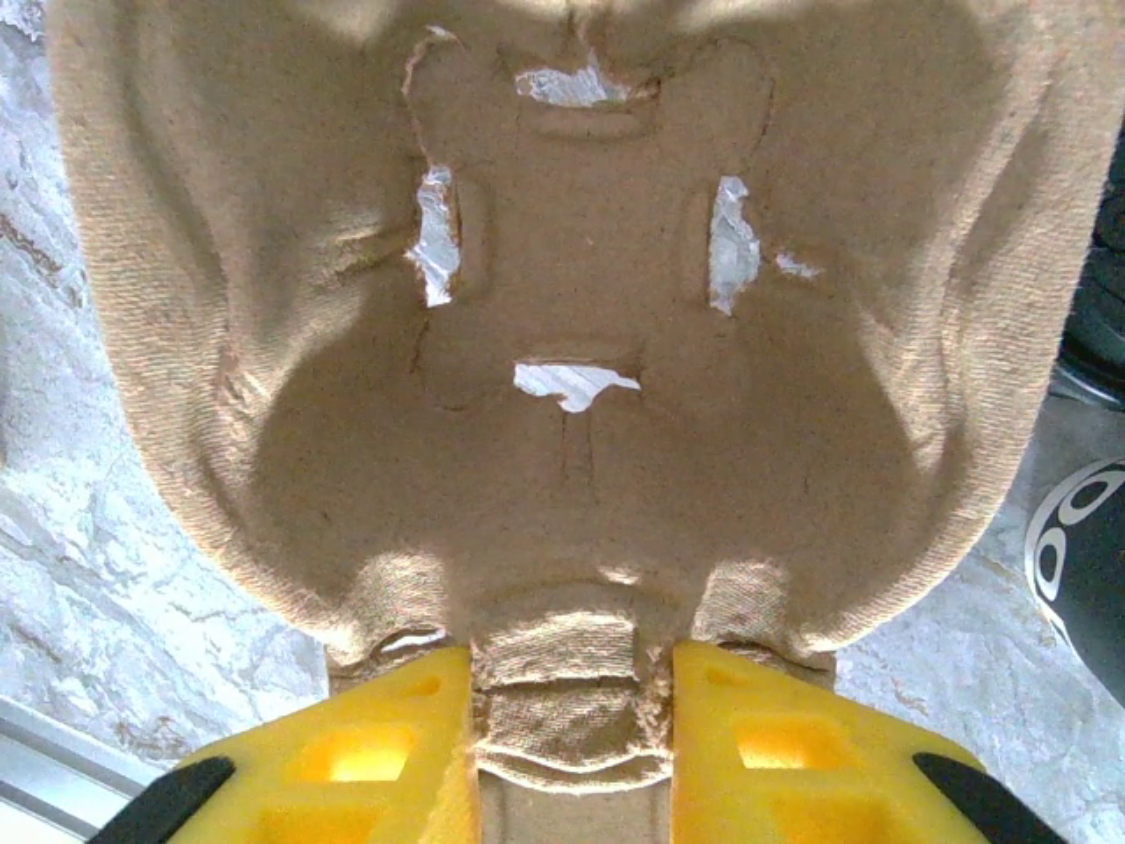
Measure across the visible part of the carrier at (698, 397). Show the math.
Physical span ≈ 9.8 cm
Edges: (122, 397), (1041, 397)
Span in pixels = 1041 − 122 = 919 px
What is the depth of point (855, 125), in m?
0.08
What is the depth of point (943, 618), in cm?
21.6
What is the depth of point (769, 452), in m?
0.10
